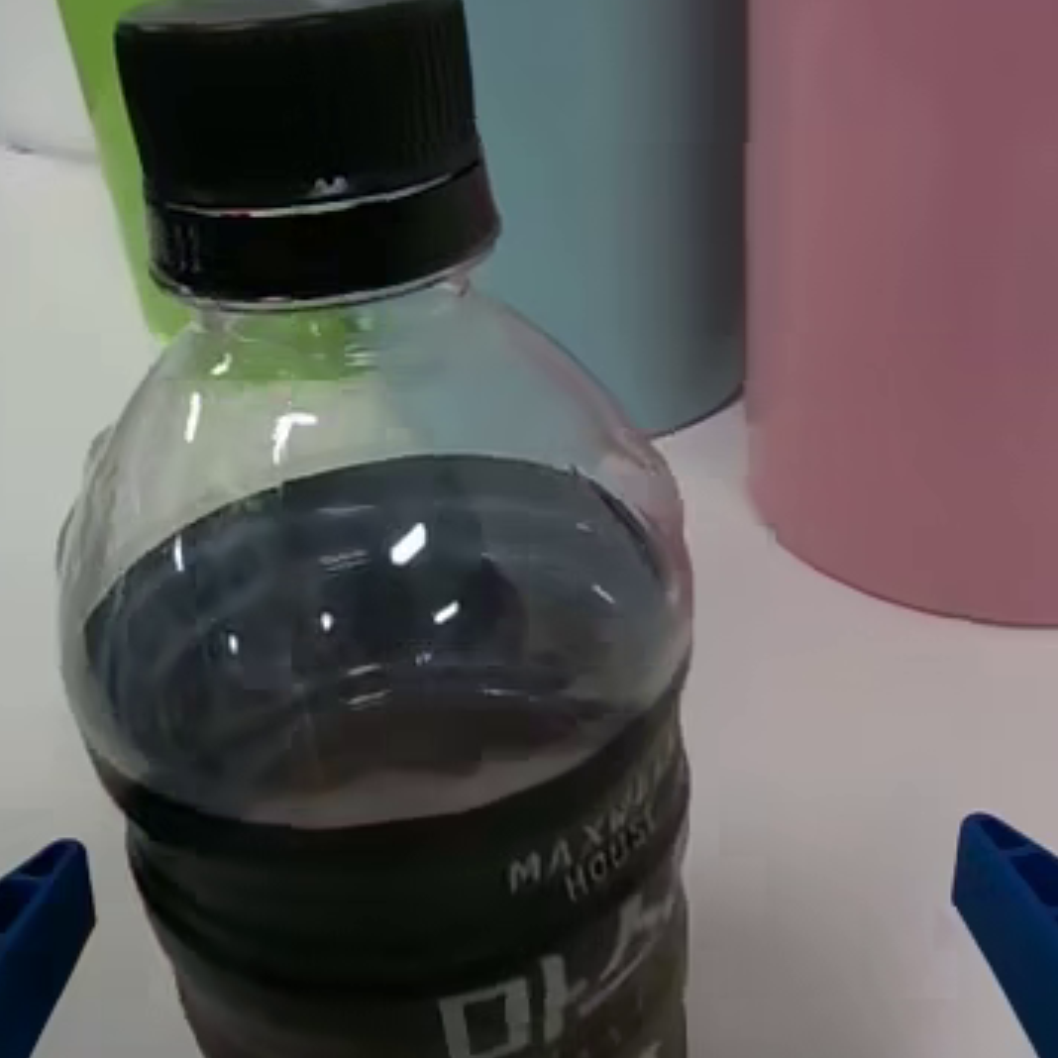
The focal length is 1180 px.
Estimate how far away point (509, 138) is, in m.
0.347
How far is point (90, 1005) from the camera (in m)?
0.229
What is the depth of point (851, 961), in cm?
22.4
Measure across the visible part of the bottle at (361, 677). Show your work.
Real span ≈ 6.1 cm
Opposite edges: (66, 677), (682, 677)
Span in pixels = 682 - 66 = 616 px
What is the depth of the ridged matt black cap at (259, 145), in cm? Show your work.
Real span ≈ 2.8 cm
Opposite edges: (144, 165), (472, 111)
Span in pixels = √((472 - 144)² + (165 - 111)²) = 332 px
Depth = focal length × real span / span in pixels = 1180 × 2.8 / 332 = 10.0 cm
